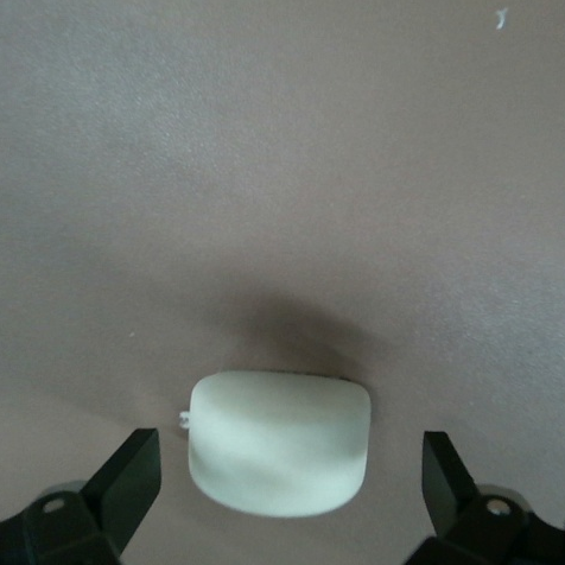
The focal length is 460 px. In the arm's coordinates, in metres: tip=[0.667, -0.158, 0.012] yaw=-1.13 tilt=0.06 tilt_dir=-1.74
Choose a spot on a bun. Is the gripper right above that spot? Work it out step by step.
Bun: at (279, 443)
Going straight down, the gripper lands at: (290, 459)
Offset right in the picture: about -0.003 m
Offset up in the picture: about 0.015 m
Picture right, in the arm's axes = (cos(yaw), sin(yaw)) = (cos(-1.13), sin(-1.13)) = (0.427, -0.904)
Picture up, in the arm's axes = (-sin(yaw), cos(yaw)) = (0.904, 0.427)
Move = offset right * picture right + offset up * picture up = -0.003 * (0.427, -0.904) + 0.015 * (0.904, 0.427) = (0.012, 0.009) m
New position = tip + move = (0.667, -0.158) + (0.012, 0.009) = (0.679, -0.149) m
Length of the move = sqrt(0.012^2 + 0.009^2) = 0.015 m
Lined up (within 0.02 m)? 0.015 < 0.02, so yes
